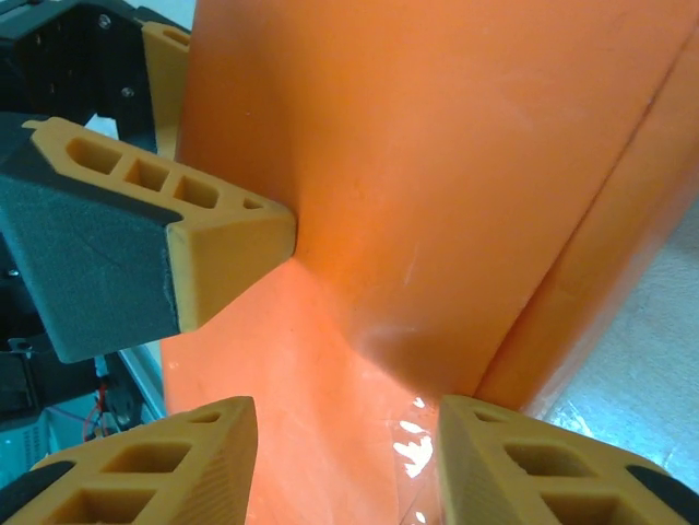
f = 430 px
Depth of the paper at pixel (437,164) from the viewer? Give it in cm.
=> Around 8.5 cm
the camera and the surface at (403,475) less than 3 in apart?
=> No
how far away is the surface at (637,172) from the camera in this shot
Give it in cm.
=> Around 6.3 cm
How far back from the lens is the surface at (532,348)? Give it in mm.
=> Around 79 mm
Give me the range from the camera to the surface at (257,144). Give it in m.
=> Around 0.126 m
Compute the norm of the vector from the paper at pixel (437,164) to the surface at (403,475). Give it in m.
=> Around 0.074 m
